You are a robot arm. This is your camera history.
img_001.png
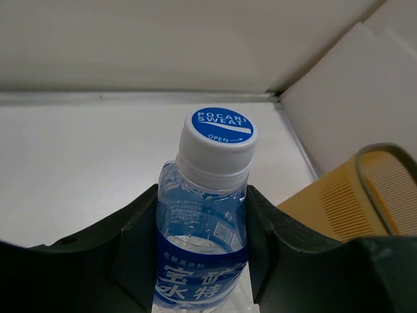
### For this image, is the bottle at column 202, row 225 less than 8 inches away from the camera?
Yep.

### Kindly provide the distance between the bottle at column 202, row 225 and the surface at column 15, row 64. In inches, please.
Around 24.0 inches.

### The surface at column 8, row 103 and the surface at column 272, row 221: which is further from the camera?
The surface at column 8, row 103.

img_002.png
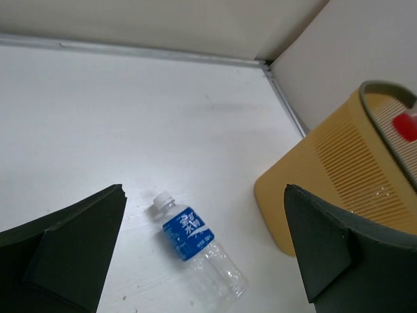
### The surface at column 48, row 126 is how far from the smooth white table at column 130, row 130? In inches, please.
Around 5.6 inches.

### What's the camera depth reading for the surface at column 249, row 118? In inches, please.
Around 28.2 inches.

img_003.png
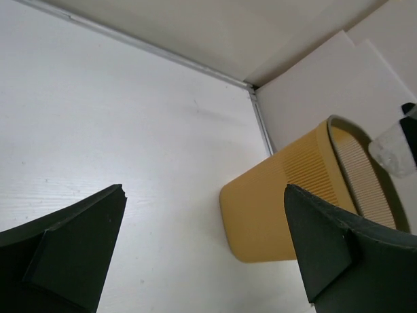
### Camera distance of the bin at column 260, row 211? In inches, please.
Around 20.9 inches.

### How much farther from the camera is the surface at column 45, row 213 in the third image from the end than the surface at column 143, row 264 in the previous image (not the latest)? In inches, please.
2.5 inches.

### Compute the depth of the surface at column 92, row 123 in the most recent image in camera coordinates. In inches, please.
Around 19.9 inches.

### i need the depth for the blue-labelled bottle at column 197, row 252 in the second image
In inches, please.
Around 16.3 inches.

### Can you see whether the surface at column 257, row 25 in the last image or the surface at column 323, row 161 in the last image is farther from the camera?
The surface at column 257, row 25 in the last image.

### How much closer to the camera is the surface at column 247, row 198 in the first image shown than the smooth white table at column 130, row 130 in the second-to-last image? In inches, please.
16.1 inches.

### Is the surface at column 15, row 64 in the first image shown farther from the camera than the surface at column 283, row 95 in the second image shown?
Nope.

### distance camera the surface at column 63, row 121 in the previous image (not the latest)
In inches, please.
Around 18.8 inches.

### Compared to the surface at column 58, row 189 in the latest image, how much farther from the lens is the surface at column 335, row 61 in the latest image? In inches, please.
Around 16.1 inches.

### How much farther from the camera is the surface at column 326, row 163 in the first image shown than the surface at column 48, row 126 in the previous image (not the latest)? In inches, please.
17.2 inches.

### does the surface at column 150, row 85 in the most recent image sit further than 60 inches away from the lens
Nope.

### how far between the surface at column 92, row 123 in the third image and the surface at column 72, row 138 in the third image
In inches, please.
Around 2.0 inches.

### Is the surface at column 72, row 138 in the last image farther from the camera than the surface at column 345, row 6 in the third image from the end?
Nope.

